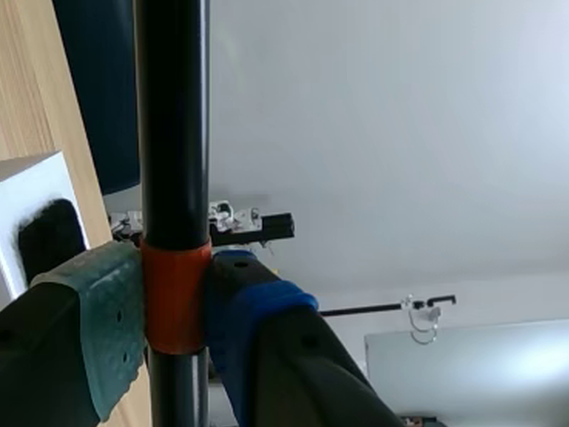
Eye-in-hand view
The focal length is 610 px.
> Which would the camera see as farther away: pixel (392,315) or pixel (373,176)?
pixel (392,315)
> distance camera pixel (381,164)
roughly 193 centimeters
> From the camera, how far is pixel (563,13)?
roughly 145 centimeters
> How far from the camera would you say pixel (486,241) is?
roughly 230 centimeters
